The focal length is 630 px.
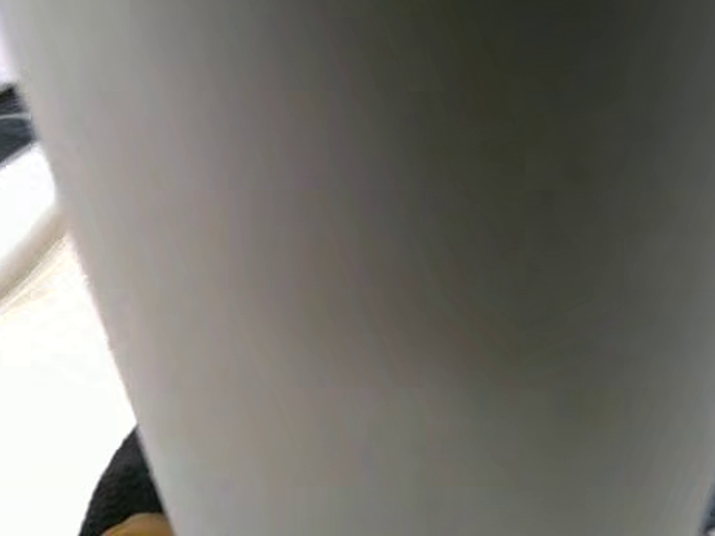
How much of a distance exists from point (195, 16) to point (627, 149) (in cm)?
3.0

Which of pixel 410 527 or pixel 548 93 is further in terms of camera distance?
pixel 410 527

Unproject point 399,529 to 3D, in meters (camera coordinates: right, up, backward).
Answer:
(0.004, -0.026, -0.062)

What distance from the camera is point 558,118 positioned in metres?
0.041

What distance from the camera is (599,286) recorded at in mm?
48

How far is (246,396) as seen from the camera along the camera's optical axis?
55 millimetres

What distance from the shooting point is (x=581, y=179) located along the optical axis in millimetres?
43

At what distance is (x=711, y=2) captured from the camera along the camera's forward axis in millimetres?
40

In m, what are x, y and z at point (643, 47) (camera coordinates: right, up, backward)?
(0.018, 0.014, -0.040)

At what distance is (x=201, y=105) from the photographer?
4.2 cm

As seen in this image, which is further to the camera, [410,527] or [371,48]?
[410,527]

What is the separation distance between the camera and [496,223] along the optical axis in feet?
0.148

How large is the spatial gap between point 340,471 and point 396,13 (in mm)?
40

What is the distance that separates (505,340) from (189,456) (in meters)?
0.033

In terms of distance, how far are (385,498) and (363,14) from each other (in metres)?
0.044

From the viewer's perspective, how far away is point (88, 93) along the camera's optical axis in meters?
0.045

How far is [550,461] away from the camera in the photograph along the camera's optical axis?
0.057 m

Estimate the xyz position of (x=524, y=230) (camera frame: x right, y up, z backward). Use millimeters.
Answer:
(12, 3, -45)

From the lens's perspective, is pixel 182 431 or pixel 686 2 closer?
pixel 686 2
